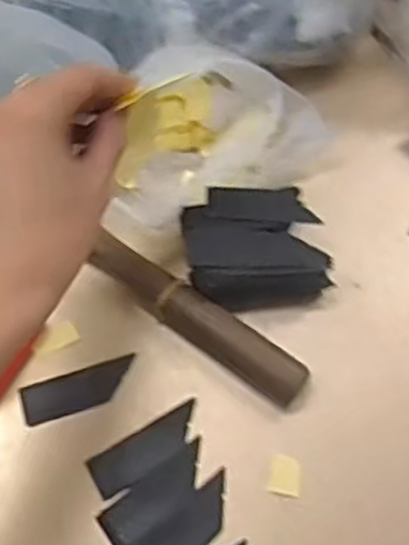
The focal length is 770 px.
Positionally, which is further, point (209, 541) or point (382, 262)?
point (382, 262)

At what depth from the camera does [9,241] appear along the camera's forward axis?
0.308 metres

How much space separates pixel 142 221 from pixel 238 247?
61mm

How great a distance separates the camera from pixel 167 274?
1.482 feet

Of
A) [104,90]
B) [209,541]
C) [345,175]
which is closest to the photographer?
[104,90]

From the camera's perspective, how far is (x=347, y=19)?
19.93 inches

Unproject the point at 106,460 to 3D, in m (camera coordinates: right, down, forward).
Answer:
(-0.052, 0.099, 0.416)

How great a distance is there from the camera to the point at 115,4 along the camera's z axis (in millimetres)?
491

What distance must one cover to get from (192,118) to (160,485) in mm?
234

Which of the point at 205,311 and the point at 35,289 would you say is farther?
the point at 205,311

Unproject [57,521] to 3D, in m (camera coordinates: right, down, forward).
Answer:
(-0.075, 0.126, 0.401)

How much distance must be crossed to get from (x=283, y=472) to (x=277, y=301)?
0.097 m

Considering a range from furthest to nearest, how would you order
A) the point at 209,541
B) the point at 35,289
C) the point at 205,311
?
the point at 205,311, the point at 209,541, the point at 35,289

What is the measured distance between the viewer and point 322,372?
442 millimetres

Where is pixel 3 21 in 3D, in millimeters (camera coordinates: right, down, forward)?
(-120, -150, 446)

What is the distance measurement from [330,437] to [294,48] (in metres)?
0.247

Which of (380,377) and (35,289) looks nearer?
(35,289)

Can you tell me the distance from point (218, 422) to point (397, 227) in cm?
16.8

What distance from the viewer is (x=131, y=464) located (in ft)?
1.364

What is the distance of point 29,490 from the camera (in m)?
0.407

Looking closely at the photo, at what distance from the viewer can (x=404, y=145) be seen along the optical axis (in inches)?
20.52

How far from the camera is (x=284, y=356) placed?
432 mm
